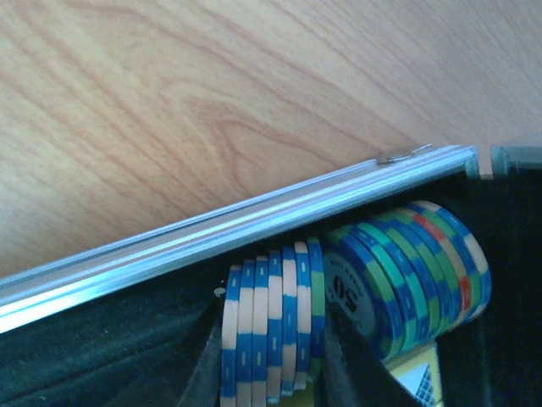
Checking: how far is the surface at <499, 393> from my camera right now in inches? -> 4.0in
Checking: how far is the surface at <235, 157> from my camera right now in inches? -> 4.2in
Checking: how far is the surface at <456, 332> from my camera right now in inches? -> 4.0in
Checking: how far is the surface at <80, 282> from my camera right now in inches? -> 2.9in
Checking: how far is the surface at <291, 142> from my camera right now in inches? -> 4.4in
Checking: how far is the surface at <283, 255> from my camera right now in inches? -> 3.4in
